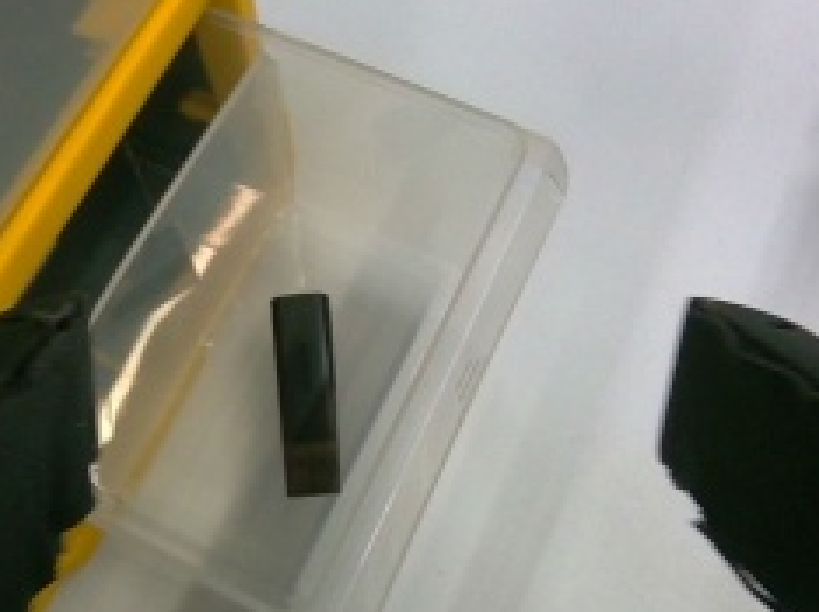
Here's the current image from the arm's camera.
Give the pixel coordinates of the pulled-out drawer. (481, 299)
So how far away from us is the black block in this picture? Around 22 centimeters.
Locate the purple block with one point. Not in this picture.
